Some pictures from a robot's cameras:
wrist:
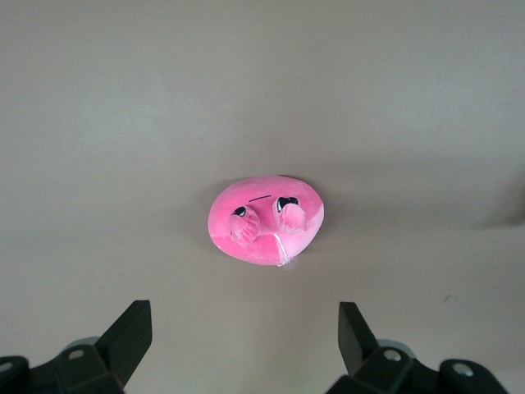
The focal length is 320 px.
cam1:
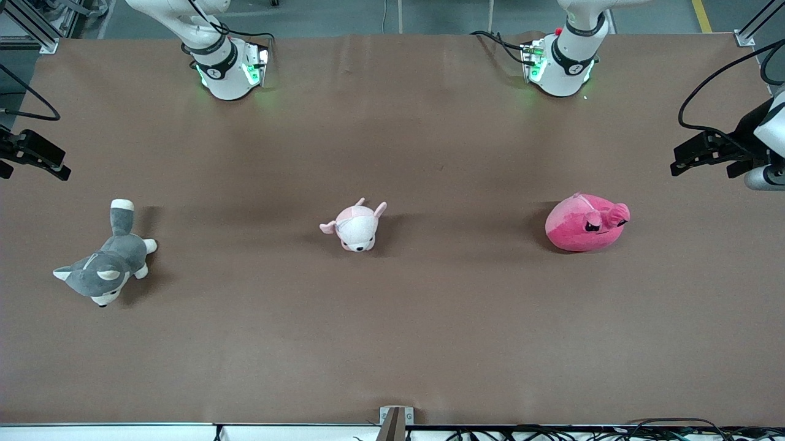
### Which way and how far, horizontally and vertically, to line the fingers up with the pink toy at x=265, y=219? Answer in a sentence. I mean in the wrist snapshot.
Before approaching the pink toy at x=265, y=219, the arm must first move 0.4 inches right and 0.4 inches up.

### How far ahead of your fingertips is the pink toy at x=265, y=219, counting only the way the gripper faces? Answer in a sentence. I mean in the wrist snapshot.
Depth-wise, along the approach, the pink toy at x=265, y=219 lies in front of the fingers by 11.3 inches.

